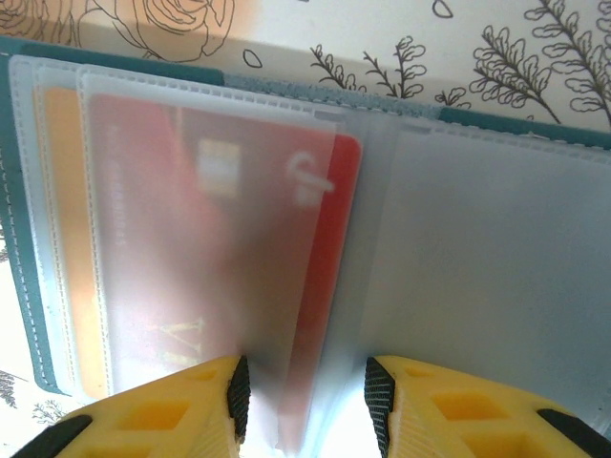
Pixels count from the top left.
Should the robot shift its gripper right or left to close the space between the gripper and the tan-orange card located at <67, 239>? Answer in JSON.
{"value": "left"}

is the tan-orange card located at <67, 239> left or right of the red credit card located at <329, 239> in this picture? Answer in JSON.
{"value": "left"}

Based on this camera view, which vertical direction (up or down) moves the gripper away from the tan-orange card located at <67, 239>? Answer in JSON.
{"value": "down"}

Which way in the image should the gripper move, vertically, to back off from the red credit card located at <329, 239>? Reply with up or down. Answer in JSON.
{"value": "down"}

